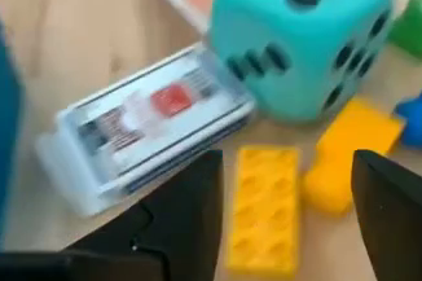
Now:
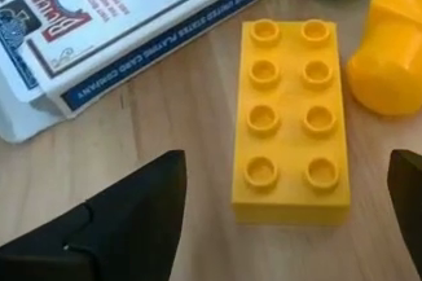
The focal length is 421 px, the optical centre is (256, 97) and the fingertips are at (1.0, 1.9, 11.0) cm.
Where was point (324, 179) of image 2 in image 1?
[281, 255]
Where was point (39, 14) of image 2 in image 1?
[109, 131]
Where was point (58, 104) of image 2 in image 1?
[118, 193]
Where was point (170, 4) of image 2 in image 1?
[194, 129]
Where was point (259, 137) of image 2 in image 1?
[244, 227]
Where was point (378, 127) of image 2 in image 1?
[319, 223]
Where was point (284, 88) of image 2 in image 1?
[261, 196]
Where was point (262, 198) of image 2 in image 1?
[244, 266]
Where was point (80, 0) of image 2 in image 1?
[136, 123]
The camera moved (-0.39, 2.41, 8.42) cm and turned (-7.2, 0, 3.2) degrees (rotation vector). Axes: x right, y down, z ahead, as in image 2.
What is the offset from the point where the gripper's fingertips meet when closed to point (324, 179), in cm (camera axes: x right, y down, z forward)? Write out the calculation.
In image 1: (281, 255)
Lens distortion: small
Without the rotation = (281, 255) rotated by (7.2, 0, -3.2) degrees = (287, 196)
Disparity in x = 287 - 324 = -37 px
Pixels from centre = 287 - 256 = 31 px
Depth = (focal length · move right - pixels from centre · move ahead) / disparity = (421 · (-0.39) - 31 · 8.42) / (-37) = (-164.19 - 261.02) / (-37) = -425.21 / (-37) = 11.5 cm
Right of the camera = (x - centre x) · depth / focal length = (324 - 256) · 11.5 / 421 = 1.9 cm
Down from the camera = (y - centre y) · depth / focal length = (179 - 97) · 11.5 / 421 = 2.2 cm
From the fingertips = (right, down, depth) - fingertips = (1.9, 2.2, 11.5) - (1.0, 1.9, 11.0) = (0.9, 0.3, 0.5) cm
If I closed now, would that point be between the fingertips? yes
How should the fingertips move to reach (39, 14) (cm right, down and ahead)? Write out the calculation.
In image 1: (109, 131)
Lens distortion: small
Without the rotation = (109, 131) rotated by (7.2, 0, -3.2) degrees = (110, 86)
Disparity in y = 86 - 14 = 72 px
Pixels from centre = 86 - 97 = -11 px
Depth = (focal length · move down - pixels from centre · move ahead) / disparity = (421 · 2.41 - (-11) · 8.42) / 72 = (1014.61 - (-92.62)) / 72 = 1107.23 / 72 = 15.4 cm
Right of the camera = (x - centre x) · depth / focal length = (39 - 256) · 15.4 / 421 = -7.9 cm
Down from the camera = (y - centre y) · depth / focal length = (14 - 97) · 15.4 / 421 = -3.0 cm
From the fingertips = (right, down, depth) - fingertips = (-7.9, -3.0, 15.4) - (1.0, 1.9, 11.0) = (-8.9, -4.9, 4.4) cm
If I closed now, would that point be between the fingertips? no
